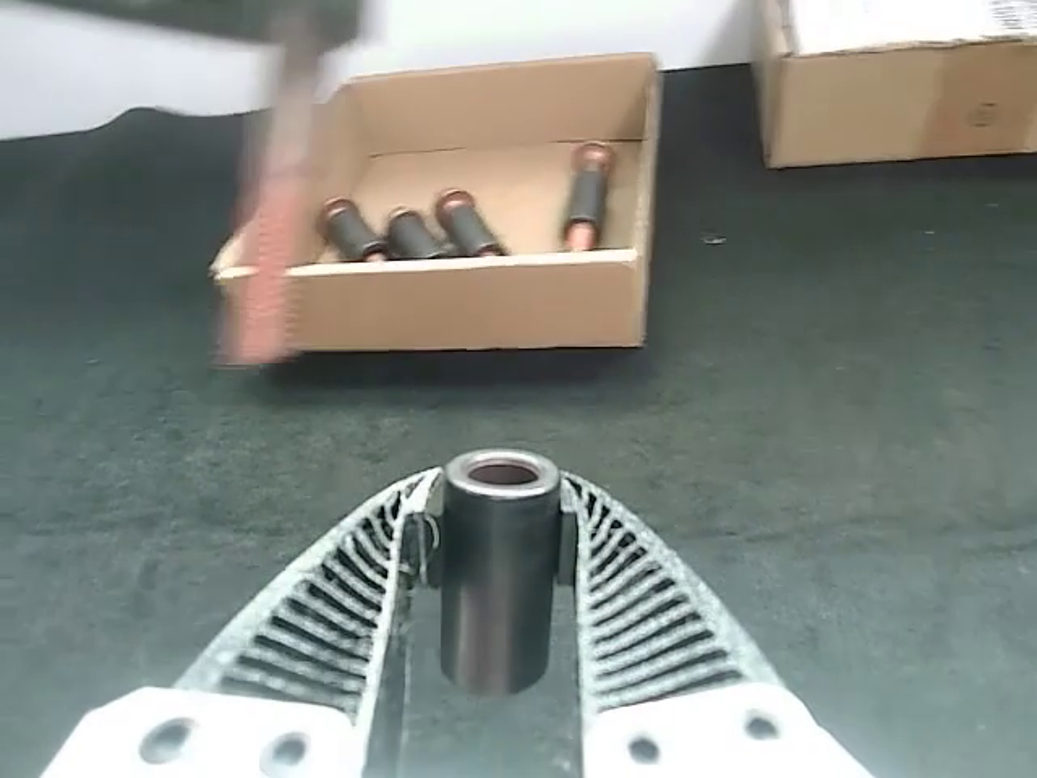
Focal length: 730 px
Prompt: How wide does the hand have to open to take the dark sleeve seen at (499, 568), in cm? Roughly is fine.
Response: around 2 cm

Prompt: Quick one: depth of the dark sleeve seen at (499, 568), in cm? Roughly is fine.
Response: around 11 cm

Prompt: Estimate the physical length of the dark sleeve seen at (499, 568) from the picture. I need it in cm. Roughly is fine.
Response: around 4 cm

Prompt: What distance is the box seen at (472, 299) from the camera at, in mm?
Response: around 262 mm

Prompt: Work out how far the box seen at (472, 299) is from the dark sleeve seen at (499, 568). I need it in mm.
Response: around 159 mm

